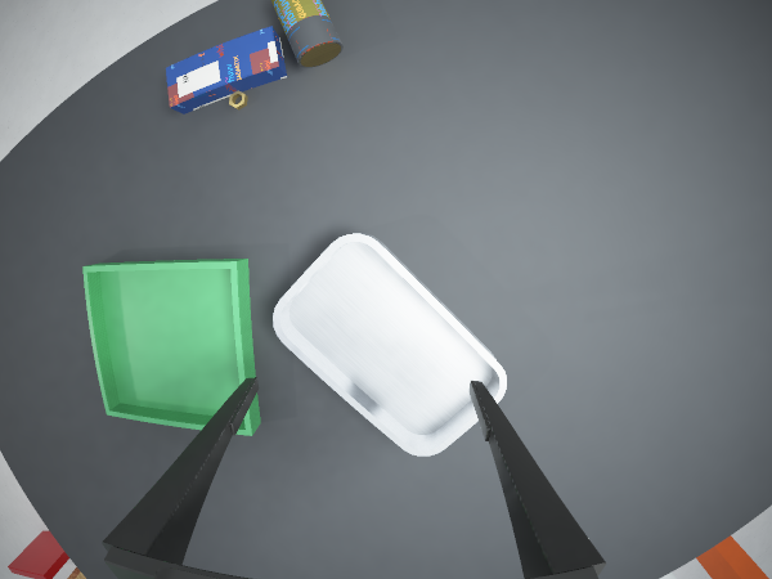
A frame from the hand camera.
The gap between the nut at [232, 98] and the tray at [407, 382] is 10cm.
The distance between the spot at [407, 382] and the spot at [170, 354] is 15cm.
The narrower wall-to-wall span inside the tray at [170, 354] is 10cm.
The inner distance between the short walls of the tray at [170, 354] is 11cm.
